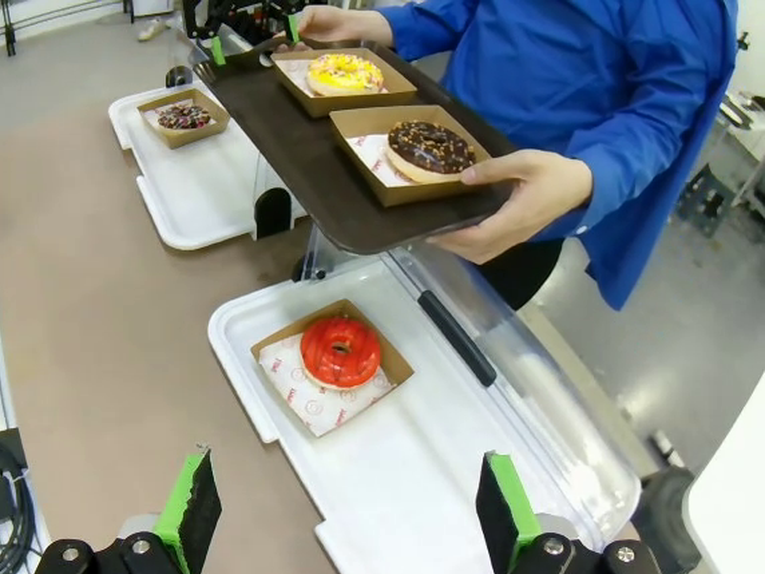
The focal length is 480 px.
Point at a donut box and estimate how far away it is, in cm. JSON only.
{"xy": [324, 408], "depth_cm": 53.0}
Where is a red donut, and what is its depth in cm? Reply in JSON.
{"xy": [341, 351], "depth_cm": 54.7}
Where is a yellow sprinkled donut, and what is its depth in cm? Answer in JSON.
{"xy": [335, 74], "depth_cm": 49.9}
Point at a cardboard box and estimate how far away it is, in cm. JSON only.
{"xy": [353, 123], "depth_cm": 46.3}
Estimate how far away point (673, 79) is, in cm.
43.8
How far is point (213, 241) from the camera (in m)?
0.625
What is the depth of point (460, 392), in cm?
57.4
